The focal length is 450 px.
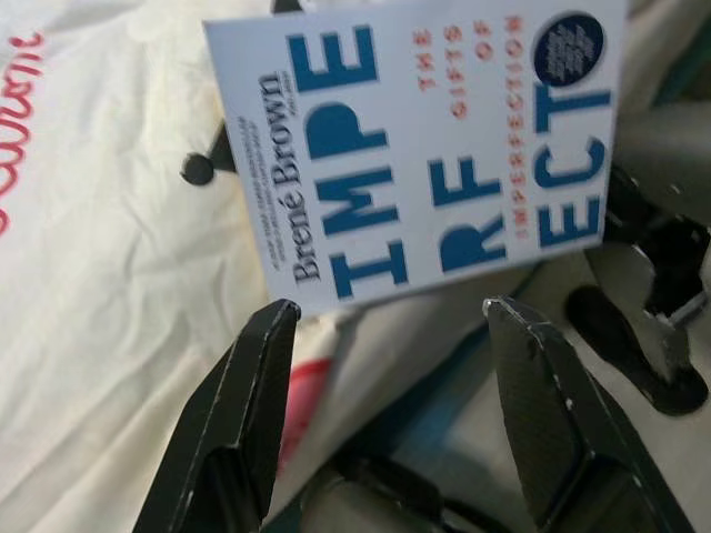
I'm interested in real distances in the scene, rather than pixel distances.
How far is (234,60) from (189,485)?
17.7cm

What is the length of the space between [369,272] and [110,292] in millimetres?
127

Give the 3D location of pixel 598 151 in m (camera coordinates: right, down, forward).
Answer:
(0.131, -0.062, 0.249)

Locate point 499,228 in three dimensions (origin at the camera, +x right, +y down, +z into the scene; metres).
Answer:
(0.075, -0.020, 0.244)

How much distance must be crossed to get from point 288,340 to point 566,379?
0.055m

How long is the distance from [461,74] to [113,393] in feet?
0.735

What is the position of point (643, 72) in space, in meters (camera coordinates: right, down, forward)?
(0.196, -0.132, 0.313)

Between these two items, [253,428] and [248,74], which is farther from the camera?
[248,74]

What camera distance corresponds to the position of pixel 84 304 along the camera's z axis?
21.8 cm

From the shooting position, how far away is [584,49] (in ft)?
0.754

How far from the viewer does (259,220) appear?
215mm

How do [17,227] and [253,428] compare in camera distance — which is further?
[17,227]

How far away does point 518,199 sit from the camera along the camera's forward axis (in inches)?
9.58

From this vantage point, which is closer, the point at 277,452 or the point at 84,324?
the point at 277,452

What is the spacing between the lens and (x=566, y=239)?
10.12 inches

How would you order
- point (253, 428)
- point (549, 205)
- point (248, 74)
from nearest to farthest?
point (253, 428), point (248, 74), point (549, 205)

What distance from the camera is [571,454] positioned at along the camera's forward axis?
7.1 centimetres

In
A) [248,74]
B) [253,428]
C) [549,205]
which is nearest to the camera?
[253,428]

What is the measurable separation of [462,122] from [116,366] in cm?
20.4

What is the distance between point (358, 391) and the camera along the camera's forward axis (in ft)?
0.776

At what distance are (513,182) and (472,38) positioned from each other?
7.4 cm

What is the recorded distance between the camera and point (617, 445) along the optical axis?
0.068m

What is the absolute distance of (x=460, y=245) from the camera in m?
0.241
